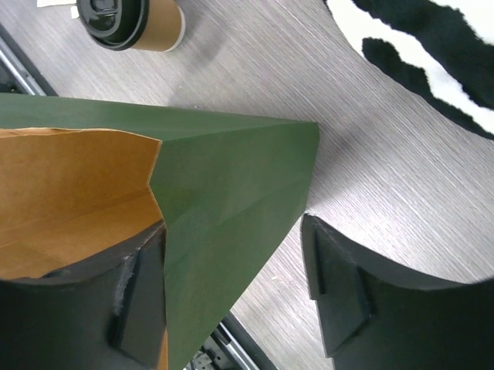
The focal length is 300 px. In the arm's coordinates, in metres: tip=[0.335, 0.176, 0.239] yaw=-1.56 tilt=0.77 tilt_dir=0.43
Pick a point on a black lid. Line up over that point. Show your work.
Black lid: pixel (113, 22)
Where the gripper would land: (315, 168)
Gap right in the image ≈ -0.189 m
Gap up in the image ≈ 0.149 m
Image right, in the arm's axes = (cos(yaw), sin(yaw)) = (cos(-1.56), sin(-1.56)) = (0.011, -1.000)
Image up, in the arm's axes = (-sin(yaw), cos(yaw)) = (1.000, 0.011)
Move = gap right · image right + gap up · image up = -0.189 · (0.011, -1.000) + 0.149 · (1.000, 0.011) = (0.147, 0.191) m
Target = tip + move = (0.335, 0.176) + (0.147, 0.191) = (0.482, 0.367) m
Distance to move = √(0.147² + 0.191²) = 0.241 m
Lined up to begin with (within 0.02 m)? 0.241 ≥ 0.02, so no
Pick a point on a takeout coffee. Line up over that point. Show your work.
Takeout coffee: pixel (144, 25)
Where the gripper would land: (315, 168)
Gap right in the image ≈ -0.166 m
Gap up in the image ≈ 0.149 m
Image right, in the arm's axes = (cos(yaw), sin(yaw)) = (cos(-1.56), sin(-1.56)) = (0.011, -1.000)
Image up, in the arm's axes = (-sin(yaw), cos(yaw)) = (1.000, 0.011)
Move = gap right · image right + gap up · image up = -0.166 · (0.011, -1.000) + 0.149 · (1.000, 0.011) = (0.147, 0.168) m
Target = tip + move = (0.335, 0.176) + (0.147, 0.168) = (0.482, 0.344) m
Distance to move = √(0.147² + 0.168²) = 0.223 m
Lined up to begin with (within 0.02 m)? 0.223 ≥ 0.02, so no
